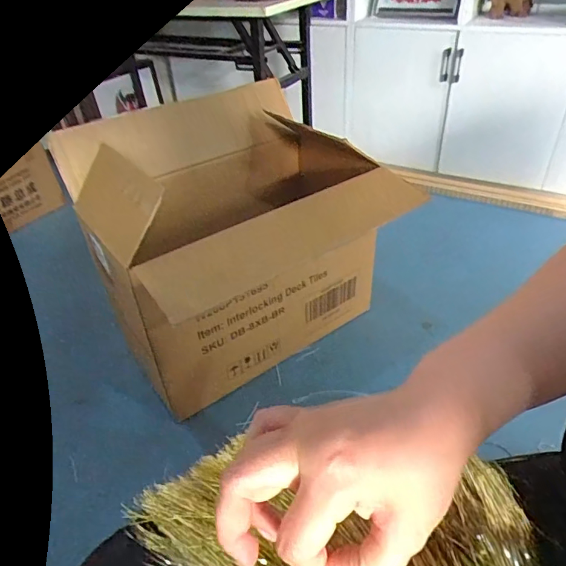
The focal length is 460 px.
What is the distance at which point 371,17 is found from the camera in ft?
5.71

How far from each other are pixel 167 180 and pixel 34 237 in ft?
2.96

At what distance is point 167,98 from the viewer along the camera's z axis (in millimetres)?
2436

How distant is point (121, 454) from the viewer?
1074 millimetres

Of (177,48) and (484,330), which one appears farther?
(177,48)

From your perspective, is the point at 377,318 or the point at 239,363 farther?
the point at 377,318

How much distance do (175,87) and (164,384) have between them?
5.948ft

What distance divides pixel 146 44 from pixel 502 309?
2031mm

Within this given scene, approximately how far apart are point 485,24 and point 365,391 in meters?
1.42

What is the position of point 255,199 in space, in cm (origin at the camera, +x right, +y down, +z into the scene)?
(-8.2, -25.0, 137.6)

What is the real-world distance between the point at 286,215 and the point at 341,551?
2.661ft

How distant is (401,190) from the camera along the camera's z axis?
112.7 centimetres

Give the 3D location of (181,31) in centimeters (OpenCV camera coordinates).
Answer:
(-40.9, -101.2, 185.1)

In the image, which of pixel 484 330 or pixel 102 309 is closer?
pixel 484 330

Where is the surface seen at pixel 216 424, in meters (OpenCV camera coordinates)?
(-0.163, 0.344, 1.121)

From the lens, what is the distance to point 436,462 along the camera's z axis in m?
0.23

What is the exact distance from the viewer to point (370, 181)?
3.545 feet

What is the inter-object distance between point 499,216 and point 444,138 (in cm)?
36.1

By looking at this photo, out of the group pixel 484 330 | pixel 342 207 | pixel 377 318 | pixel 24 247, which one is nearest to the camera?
pixel 484 330

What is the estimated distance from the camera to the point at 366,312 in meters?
1.36

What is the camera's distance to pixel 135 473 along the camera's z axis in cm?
102.8

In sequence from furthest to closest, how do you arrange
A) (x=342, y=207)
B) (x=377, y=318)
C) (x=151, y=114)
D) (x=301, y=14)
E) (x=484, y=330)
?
(x=301, y=14), (x=377, y=318), (x=151, y=114), (x=342, y=207), (x=484, y=330)

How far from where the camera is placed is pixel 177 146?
1266 millimetres
